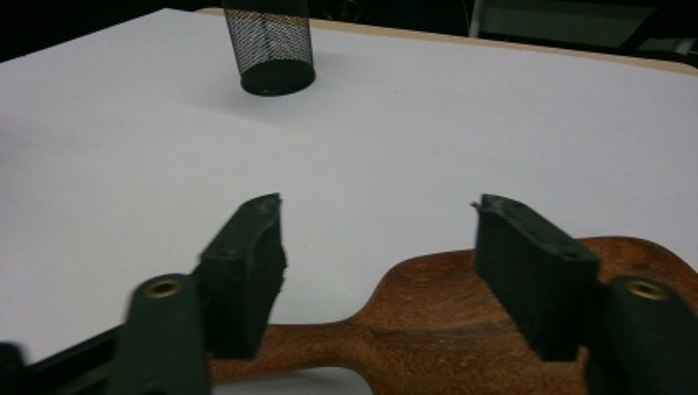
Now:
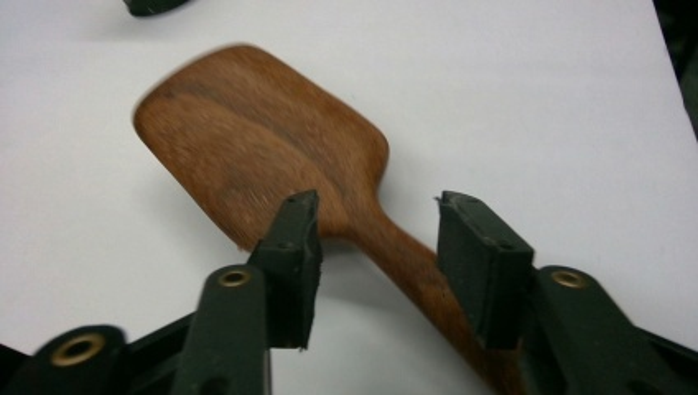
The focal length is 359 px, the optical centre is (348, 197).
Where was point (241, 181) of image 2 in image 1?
[424, 361]
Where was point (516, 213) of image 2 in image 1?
out of view
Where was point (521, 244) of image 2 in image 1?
on the gripper
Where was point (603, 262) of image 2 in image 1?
out of view
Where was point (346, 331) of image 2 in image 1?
out of view
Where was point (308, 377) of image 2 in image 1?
out of view
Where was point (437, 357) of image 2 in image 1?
out of view
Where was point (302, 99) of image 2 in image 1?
hidden
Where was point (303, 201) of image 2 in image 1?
on the gripper
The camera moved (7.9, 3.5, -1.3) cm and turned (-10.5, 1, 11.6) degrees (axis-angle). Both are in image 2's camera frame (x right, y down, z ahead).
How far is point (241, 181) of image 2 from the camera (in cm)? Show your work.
Same point in image 1: (424, 361)
Lens distortion: small
Without the rotation = (424, 361) rotated by (10.5, -1, -11.6) degrees = (436, 270)
Disparity in x = 436 − 241 = 195 px
Pixels from centre = 436 − 348 = 88 px
Depth = (focal length × move right − pixels from centre × move ahead) / disparity = (359 × 7.9 − 88 × (-1.3)) / 195 = (2836.1 − (-114.4)) / 195 = 2950.5 / 195 = 15.1 cm
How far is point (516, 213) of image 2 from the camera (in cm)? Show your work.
Same point in image 1: out of view, so can't triangulate
Estimated depth ≈ 16.6 cm
